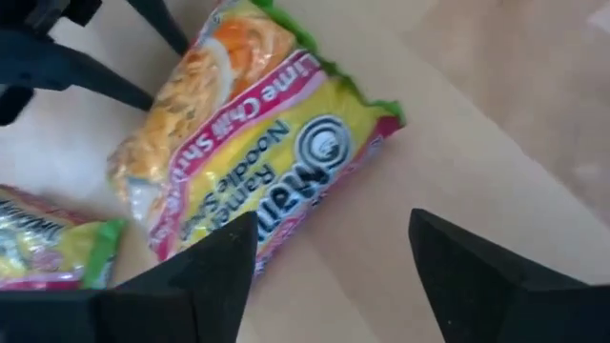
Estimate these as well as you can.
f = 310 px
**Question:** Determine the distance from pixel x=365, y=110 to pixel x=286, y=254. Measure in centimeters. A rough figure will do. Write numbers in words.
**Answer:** eight centimetres

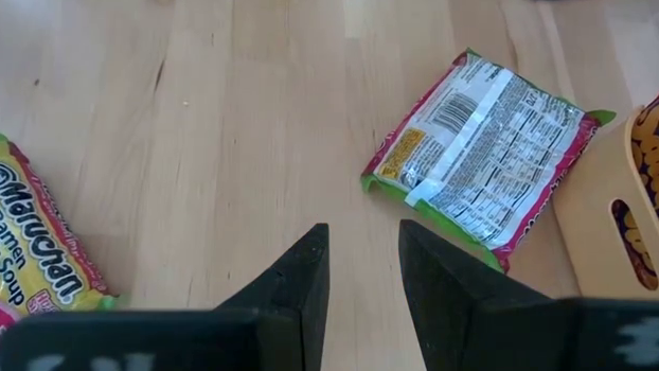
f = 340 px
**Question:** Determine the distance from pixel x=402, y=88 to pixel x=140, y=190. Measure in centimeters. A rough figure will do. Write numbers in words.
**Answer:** twenty-one centimetres

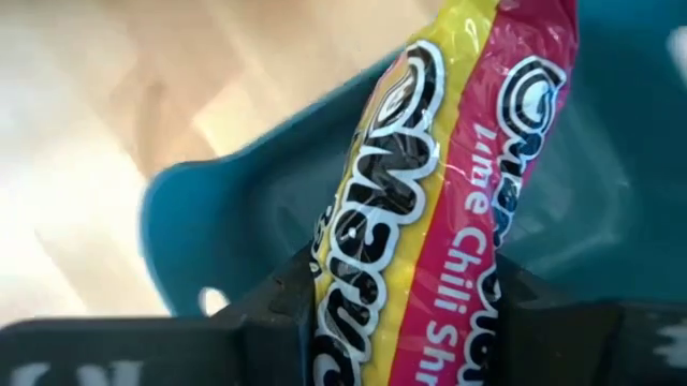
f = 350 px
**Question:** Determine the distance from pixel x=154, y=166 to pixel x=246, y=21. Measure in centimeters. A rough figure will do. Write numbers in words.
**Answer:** ten centimetres

